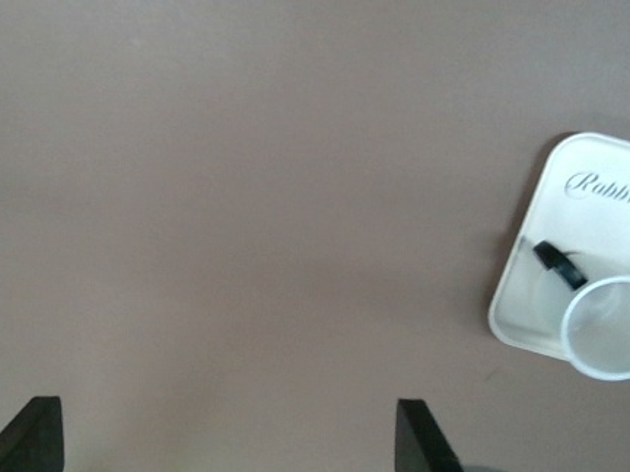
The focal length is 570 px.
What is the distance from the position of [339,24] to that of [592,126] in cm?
25.6

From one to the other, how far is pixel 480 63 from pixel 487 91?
27 mm

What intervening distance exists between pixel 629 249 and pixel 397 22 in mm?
314

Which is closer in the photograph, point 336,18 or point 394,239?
point 336,18

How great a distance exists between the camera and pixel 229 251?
579 mm

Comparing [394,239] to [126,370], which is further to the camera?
[126,370]

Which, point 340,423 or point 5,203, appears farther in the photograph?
point 340,423

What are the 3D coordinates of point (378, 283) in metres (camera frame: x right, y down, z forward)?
(0.063, 0.048, 0.587)

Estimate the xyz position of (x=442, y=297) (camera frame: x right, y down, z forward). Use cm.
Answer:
(12.8, 6.3, 59.1)

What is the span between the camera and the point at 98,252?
580 millimetres

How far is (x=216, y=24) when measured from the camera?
0.523 meters

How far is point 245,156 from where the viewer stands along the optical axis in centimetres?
55.5

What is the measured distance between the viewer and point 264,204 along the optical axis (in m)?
0.567

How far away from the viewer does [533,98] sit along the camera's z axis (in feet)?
1.774

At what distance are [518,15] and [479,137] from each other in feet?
0.375

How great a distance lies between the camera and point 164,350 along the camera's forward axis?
60.8 cm

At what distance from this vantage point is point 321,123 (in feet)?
1.794
